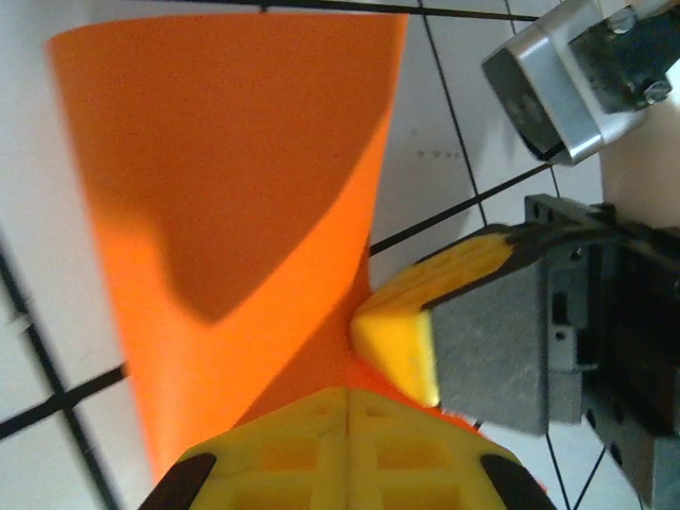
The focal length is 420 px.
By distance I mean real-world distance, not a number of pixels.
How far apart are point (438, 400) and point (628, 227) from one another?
80mm

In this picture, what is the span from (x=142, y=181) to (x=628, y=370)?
0.471ft

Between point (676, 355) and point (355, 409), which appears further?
point (676, 355)

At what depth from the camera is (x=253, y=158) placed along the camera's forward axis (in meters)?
0.14

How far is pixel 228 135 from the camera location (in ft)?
0.43

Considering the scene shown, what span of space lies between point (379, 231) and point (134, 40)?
0.11m

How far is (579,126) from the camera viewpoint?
117 mm

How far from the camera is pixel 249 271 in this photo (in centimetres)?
13.2

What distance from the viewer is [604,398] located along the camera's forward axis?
0.13 meters

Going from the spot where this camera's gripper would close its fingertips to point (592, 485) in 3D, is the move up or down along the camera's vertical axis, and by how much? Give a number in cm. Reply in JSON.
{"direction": "down", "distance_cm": 11.6}

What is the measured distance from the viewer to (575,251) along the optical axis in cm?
12.0

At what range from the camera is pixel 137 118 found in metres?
0.12

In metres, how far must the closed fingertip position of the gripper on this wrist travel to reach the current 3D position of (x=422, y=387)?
0.05

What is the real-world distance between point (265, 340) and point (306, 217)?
1.76 inches

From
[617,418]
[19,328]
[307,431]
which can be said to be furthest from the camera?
[617,418]

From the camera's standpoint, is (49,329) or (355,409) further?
(49,329)

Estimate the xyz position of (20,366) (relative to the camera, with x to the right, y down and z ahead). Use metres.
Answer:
(-0.073, 0.025, 0.096)

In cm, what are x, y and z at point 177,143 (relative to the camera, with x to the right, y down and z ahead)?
(-4.7, -3.3, 12.2)

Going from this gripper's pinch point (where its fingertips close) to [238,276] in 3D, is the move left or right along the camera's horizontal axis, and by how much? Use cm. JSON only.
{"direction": "left", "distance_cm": 3.2}

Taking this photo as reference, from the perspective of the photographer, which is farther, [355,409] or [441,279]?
[441,279]

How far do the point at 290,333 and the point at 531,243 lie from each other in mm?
82

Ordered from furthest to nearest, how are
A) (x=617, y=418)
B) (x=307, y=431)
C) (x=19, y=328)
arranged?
1. (x=617, y=418)
2. (x=19, y=328)
3. (x=307, y=431)

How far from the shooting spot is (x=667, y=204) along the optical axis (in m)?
0.12

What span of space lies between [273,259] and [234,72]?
62mm

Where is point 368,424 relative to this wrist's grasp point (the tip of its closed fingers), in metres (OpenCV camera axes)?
(0.004, -0.005, -0.020)

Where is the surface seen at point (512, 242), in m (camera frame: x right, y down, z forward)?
(0.057, -0.005, 0.137)

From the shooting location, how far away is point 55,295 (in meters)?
0.10
